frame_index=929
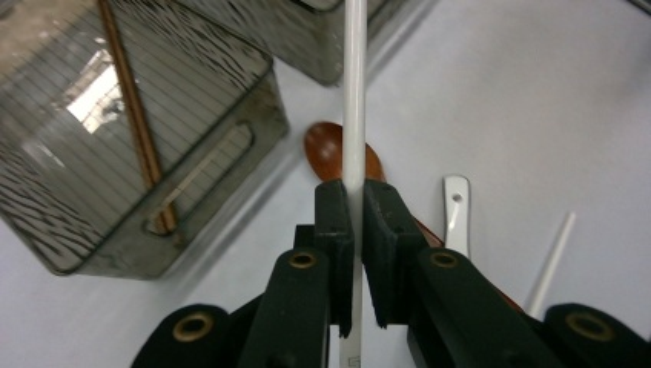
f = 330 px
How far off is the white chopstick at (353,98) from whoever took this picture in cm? 9.5 centimeters
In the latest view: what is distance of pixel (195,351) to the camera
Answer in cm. 5.1 centimeters
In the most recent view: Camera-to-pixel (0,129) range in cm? 27.3 centimeters
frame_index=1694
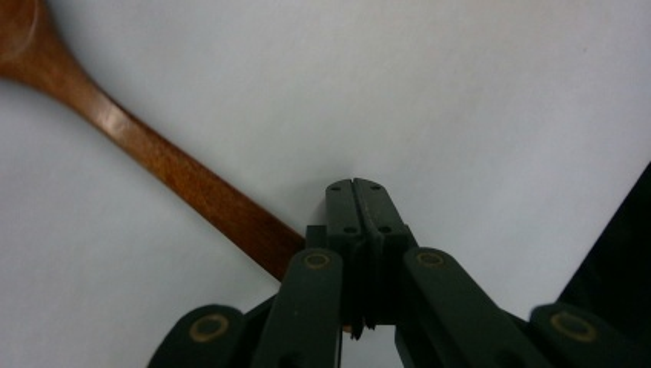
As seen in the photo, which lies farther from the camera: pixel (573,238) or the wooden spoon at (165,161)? pixel (573,238)
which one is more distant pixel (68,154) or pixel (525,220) pixel (525,220)
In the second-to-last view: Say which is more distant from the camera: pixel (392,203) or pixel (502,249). pixel (502,249)
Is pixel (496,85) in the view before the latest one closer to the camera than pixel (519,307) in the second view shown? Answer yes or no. no
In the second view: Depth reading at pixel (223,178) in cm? 10.1 centimeters
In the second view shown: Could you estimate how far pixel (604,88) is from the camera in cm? 13.2 centimeters
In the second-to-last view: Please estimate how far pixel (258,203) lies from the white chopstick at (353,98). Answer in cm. 16.1 centimeters
